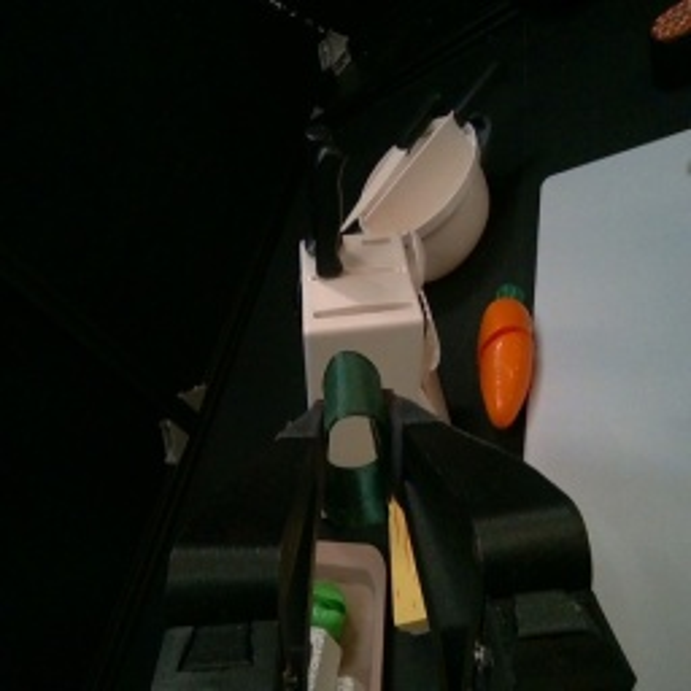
<question>How far back from the lens is the white bowl at pixel (433,190)? Measure in cm. A rough figure will do. Return JSON.</question>
<answer>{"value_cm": 35}</answer>
<question>Please tell me the depth of point (157,565) as seen from the camera. Measure in cm. A rough figure will do. Return JSON.</question>
<answer>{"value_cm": 45}</answer>
<question>If you measured straight from point (157,565) to the white bowl at pixel (433,190) with a ruler, what would you get? Measure in cm. A rough figure will do. Return JSON.</question>
<answer>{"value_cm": 40}</answer>
